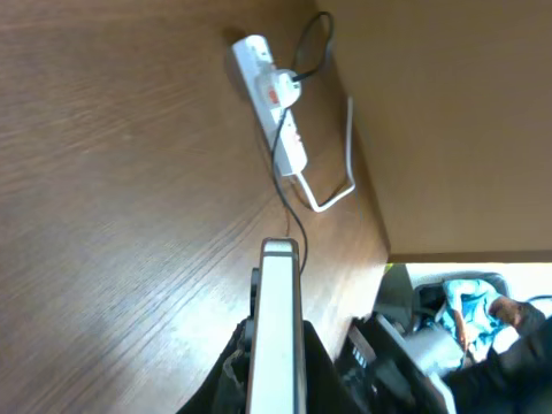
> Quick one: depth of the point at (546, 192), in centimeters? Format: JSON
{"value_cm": 78.4}
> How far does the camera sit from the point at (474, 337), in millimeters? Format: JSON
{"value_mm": 2486}
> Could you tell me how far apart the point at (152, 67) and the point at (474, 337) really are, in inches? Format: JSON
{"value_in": 108.7}
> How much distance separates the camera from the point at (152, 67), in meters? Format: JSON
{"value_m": 0.389}
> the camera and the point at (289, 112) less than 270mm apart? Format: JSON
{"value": false}
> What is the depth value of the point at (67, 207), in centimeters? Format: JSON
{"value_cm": 29.2}
